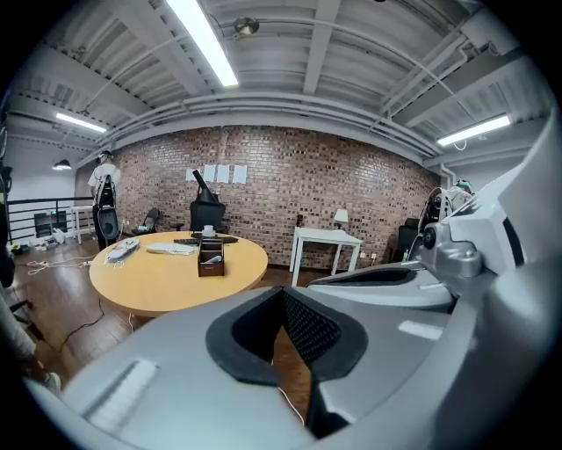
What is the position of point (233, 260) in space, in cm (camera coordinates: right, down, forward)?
(-24.7, 19.6, 65.3)

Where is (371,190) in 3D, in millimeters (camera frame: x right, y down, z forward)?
(1580, -573, 2023)

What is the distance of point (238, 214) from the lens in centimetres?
210.5

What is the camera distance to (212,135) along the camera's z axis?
1938 mm

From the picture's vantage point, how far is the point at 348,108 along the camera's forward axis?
4.587 feet

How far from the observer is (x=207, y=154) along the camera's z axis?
198.0 cm

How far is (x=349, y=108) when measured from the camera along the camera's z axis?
1394 mm

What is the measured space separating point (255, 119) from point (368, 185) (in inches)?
88.08

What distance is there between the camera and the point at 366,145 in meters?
1.94

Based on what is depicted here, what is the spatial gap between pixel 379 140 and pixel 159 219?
4.57 meters

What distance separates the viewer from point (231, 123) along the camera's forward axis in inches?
74.81

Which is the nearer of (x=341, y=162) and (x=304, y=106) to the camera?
(x=304, y=106)

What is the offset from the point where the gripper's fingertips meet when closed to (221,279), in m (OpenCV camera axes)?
(-0.235, 0.166, 0.353)

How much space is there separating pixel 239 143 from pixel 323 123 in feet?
4.83

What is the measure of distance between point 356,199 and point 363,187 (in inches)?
9.74

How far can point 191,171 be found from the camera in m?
2.02

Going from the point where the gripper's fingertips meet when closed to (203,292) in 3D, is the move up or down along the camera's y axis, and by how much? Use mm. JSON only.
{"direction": "down", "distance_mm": 175}

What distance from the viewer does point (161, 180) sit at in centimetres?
202.5

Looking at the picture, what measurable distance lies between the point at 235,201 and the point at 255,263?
1642mm

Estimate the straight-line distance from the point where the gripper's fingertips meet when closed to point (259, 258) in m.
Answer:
0.65

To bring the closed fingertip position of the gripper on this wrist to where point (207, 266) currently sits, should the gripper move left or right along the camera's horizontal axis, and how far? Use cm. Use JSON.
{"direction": "left", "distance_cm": 29.3}

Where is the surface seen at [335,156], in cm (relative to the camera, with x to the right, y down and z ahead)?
(89.9, -109.6, 197.2)

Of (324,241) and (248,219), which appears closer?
(324,241)

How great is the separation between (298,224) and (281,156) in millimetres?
1127
